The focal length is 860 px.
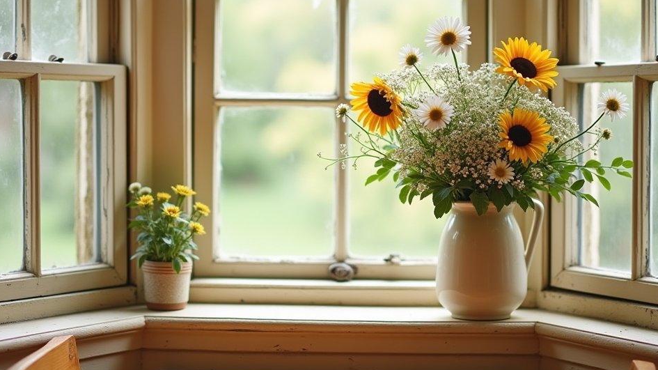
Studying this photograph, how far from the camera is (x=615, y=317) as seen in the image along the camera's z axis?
2133 millimetres

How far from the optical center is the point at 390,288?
2325 millimetres

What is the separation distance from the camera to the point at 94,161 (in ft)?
7.38

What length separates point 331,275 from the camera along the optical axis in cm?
238

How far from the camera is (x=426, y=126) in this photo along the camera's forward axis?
1.97 meters

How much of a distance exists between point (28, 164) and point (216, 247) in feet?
1.86

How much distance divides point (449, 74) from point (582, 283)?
642 mm

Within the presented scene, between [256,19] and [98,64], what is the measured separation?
1.51 feet

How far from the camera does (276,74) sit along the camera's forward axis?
240cm

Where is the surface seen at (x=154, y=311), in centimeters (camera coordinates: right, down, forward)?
(-45, 32, 220)

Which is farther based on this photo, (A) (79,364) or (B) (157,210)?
(B) (157,210)

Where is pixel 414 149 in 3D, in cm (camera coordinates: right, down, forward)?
(20, -8, 205)

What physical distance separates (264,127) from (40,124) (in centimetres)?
61

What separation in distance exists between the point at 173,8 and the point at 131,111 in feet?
0.99

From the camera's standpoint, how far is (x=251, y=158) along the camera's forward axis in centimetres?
240

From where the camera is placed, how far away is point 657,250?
2.10 m

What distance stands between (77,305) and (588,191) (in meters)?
1.35

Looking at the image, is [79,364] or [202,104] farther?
[202,104]

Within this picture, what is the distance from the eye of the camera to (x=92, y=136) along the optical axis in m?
2.25

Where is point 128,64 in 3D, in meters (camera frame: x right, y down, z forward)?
(-0.53, -0.32, 2.25)
